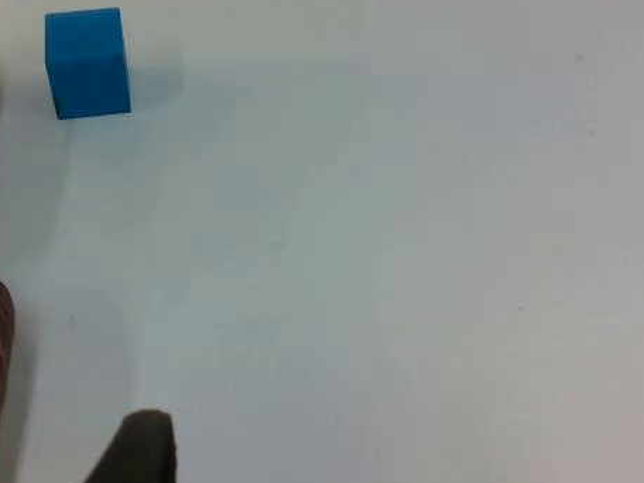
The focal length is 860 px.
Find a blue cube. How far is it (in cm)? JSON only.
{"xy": [88, 64], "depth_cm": 54.0}
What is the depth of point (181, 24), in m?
0.635
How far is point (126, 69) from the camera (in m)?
0.550
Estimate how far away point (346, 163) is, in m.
0.536
